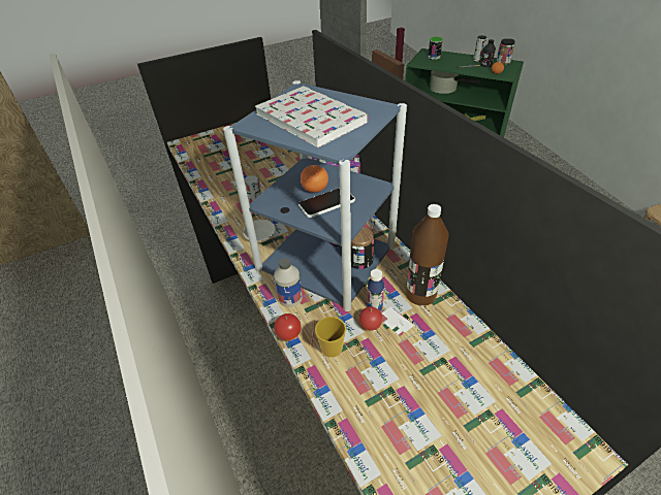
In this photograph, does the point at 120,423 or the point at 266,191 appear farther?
the point at 120,423

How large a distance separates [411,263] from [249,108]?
126.3cm

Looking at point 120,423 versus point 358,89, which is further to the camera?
point 120,423

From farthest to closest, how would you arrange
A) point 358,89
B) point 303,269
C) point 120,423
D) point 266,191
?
point 120,423
point 358,89
point 303,269
point 266,191

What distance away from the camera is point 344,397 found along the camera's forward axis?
102.3 centimetres

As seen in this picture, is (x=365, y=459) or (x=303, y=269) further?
(x=303, y=269)

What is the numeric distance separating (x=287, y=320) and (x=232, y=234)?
0.47 metres

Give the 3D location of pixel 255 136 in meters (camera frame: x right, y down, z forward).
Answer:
(-0.168, -0.249, 0.977)

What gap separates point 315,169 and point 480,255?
26.72 inches

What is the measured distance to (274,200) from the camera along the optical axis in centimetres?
118.5

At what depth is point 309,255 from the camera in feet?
4.46

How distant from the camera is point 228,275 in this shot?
258.8 centimetres

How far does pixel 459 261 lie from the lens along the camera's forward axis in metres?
1.61

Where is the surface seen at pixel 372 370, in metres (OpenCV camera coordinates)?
(0.103, 0.303, 1.071)

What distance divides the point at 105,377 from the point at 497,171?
2.01m

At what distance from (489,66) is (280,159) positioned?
1482mm

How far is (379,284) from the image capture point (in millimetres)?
1130

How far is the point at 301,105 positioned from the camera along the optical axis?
1032mm

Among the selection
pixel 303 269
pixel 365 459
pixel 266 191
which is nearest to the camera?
pixel 365 459

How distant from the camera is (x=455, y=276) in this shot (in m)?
1.66

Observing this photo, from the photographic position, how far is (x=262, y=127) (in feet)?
3.30

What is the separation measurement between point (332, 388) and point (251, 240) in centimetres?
46.7

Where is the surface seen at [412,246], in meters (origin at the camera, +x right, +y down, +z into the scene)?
(0.207, -0.001, 1.100)
